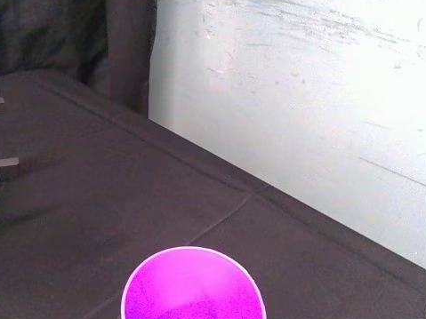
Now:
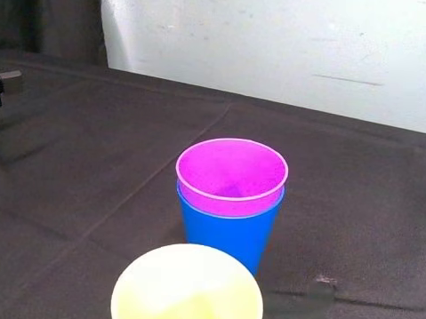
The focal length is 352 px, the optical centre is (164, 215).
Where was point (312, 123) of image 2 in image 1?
[331, 242]
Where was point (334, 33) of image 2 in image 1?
[390, 121]
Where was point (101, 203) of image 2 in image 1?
[76, 306]
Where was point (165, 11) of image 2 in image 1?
[218, 56]
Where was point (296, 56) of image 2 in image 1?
[344, 133]
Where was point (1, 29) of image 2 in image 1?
[50, 51]
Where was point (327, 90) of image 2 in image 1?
[371, 176]
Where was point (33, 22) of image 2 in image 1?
[83, 46]
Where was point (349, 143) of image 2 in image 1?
[364, 282]
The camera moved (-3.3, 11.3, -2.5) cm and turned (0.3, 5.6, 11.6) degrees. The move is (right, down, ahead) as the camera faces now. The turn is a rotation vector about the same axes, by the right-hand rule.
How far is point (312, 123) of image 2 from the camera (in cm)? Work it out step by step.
In image 1: (331, 242)
Lens distortion: small
With the camera's turn undone = (331, 242) rotated by (-0.3, -5.6, -11.6) degrees = (293, 213)
Shift in y = 213 - 123 = 90 px
Pixels from centre = 213 - 215 = -2 px
Depth = (focal length * move down - pixels from centre * move ahead) / shift = (352 * 11.3 - (-2) * (-2.5)) / 90 = (3977.6 - 5) / 90 = 3972.6 / 90 = 44.1 cm
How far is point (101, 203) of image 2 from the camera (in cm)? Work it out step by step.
In image 1: (76, 306)
Lens distortion: small
With the camera's turn undone = (76, 306) rotated by (-0.3, -5.6, -11.6) degrees = (60, 330)
Shift in y = 330 - 203 = 127 px
Pixels from centre = 330 - 215 = 115 px
Depth = (focal length * move down - pixels from centre * move ahead) / shift = (352 * 11.3 - 115 * (-2.5)) / 127 = (3977.6 - (-287.5)) / 127 = 4265.1 / 127 = 33.6 cm
